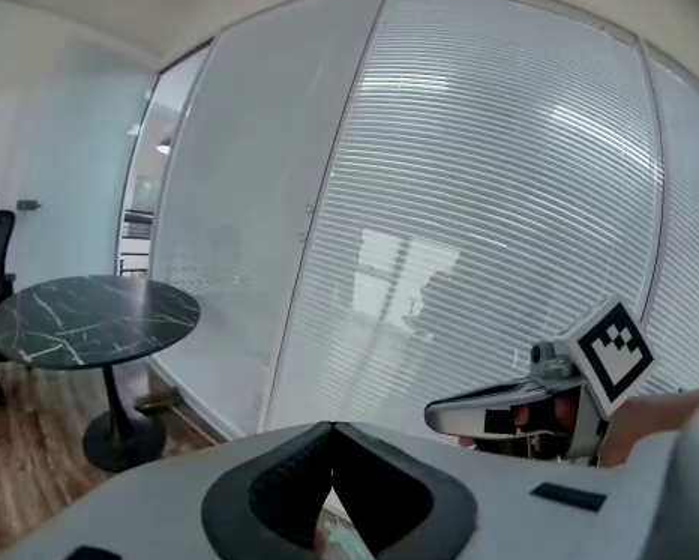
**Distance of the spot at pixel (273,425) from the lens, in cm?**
83.9 centimetres.

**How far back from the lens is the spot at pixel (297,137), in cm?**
77.4 centimetres.

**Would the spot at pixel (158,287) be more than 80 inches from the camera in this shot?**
No.

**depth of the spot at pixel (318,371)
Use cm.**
76.5 centimetres.

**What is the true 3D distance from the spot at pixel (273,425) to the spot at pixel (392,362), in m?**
0.624 metres.

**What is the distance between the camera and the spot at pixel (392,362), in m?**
0.683 metres.

